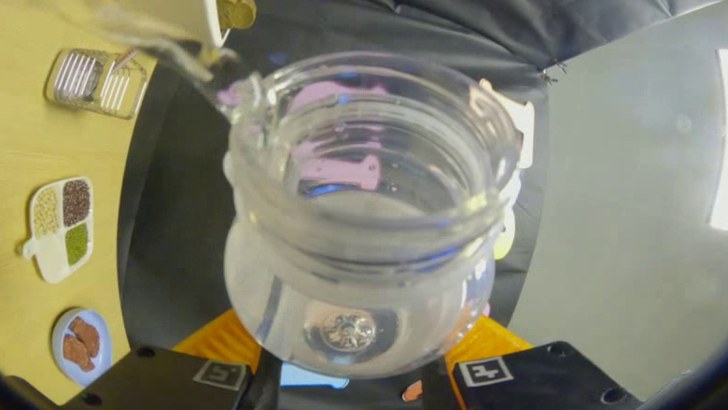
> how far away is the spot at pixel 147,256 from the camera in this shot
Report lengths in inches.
Approximately 23.2 in.
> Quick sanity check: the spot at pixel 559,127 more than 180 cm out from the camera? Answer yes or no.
No.
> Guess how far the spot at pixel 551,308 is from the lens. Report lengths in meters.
Estimated at 1.175 m.
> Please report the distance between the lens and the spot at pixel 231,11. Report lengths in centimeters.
It's about 34.0 cm away.
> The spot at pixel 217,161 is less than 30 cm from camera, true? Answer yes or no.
No.
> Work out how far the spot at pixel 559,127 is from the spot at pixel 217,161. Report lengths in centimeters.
Around 136.0 cm.
